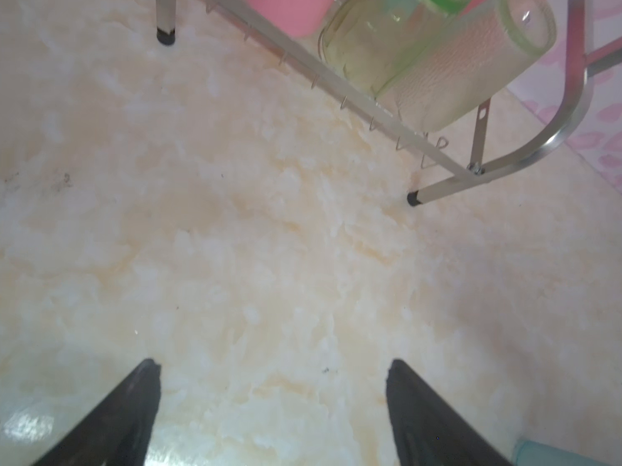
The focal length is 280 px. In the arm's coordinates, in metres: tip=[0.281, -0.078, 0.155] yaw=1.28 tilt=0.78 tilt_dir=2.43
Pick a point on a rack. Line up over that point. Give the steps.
Rack: at (586, 60)
Spot straight below the gripper: (200, 325)
Error right in the image ≈ 0.259 m
Error up in the image ≈ 0.184 m
Image right, in the arm's axes = (cos(yaw), sin(yaw)) = (cos(1.28), sin(1.28)) = (0.287, 0.958)
Image up, in the arm's axes = (-sin(yaw), cos(yaw)) = (-0.958, 0.287)
Move = error right × image right + error up × image up = 0.259 × (0.287, 0.958) + 0.184 × (-0.958, 0.287) = (-0.102, 0.301) m
Target = tip + move = (0.281, -0.078) + (-0.102, 0.301) = (0.179, 0.223) m
Distance to move = √((-0.102)² + 0.301²) = 0.318 m
Lined up to begin with (within 0.02 m)? 0.318 ≥ 0.02, so no
